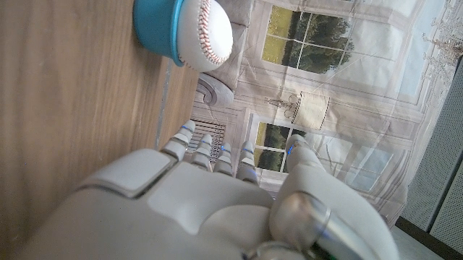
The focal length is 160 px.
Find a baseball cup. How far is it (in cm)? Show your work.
Pixel: (189, 32)
Opposite edges: (136, 36), (232, 36)
Apparent span = 232 - 136 = 96 px
True span ~ 10.3 cm
Distance from the camera = focal length * true span / apparent span = 160 * 10.3 / 96 = 17.2 cm
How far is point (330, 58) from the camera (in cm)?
52.9
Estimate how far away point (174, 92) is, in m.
0.329
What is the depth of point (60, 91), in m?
0.106
